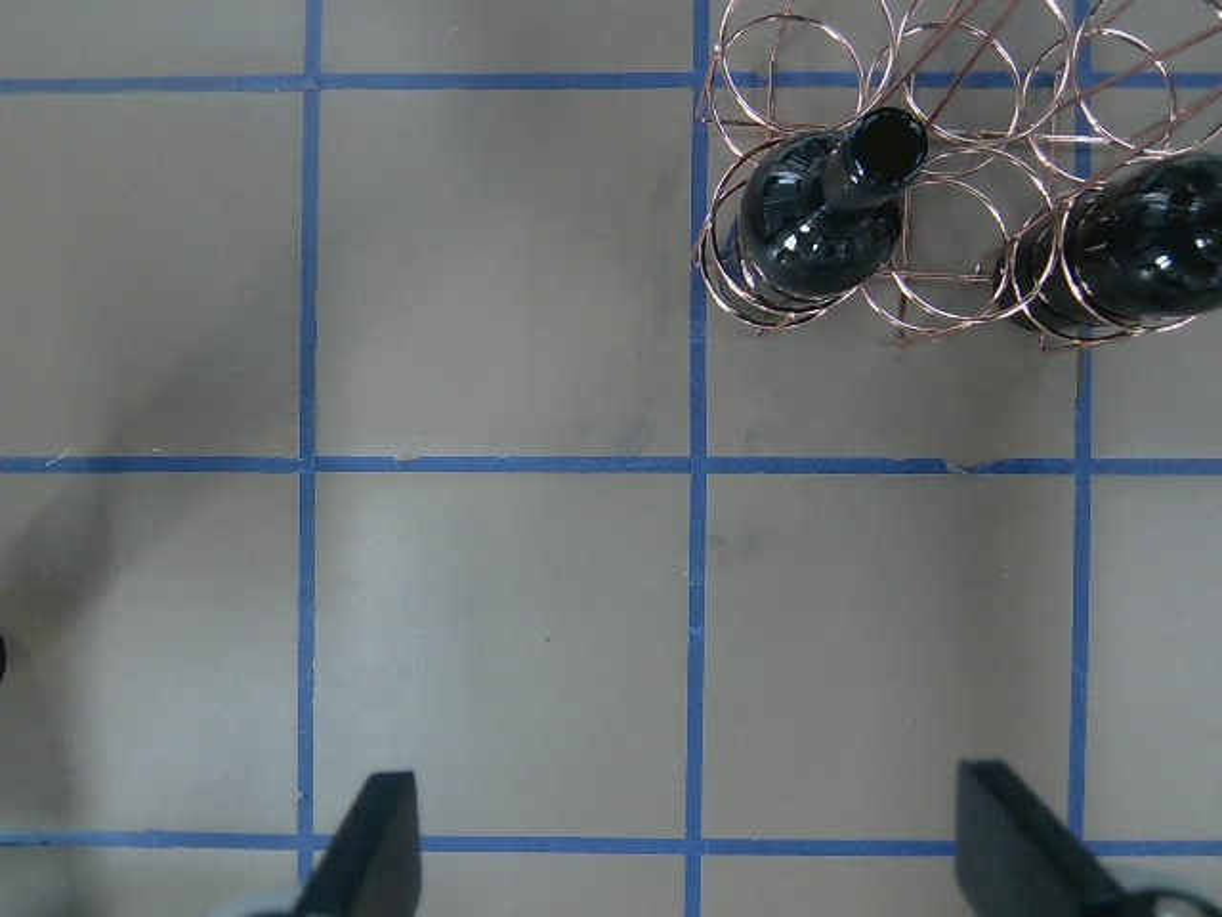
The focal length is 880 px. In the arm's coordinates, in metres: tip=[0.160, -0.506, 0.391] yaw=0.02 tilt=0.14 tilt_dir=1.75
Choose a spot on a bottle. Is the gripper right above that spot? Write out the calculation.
Bottle: pixel (1142, 237)
Spot straight below the gripper: (651, 577)
Offset right in the image ≈ 0.217 m
Offset up in the image ≈ 0.162 m
Image right, in the arm's axes = (cos(yaw), sin(yaw)) = (cos(0.02), sin(0.02)) = (1.000, 0.020)
Image up, in the arm's axes = (-sin(yaw), cos(yaw)) = (-0.020, 1.000)
Move = offset right · image right + offset up · image up = 0.217 · (1.000, 0.020) + 0.162 · (-0.020, 1.000) = (0.214, 0.166) m
Goal = tip + move = (0.160, -0.506) + (0.214, 0.166) = (0.374, -0.340) m
Distance to move = √(0.214² + 0.166²) = 0.271 m
Lined up (within 0.02 m)? 0.271 ≥ 0.02, so no
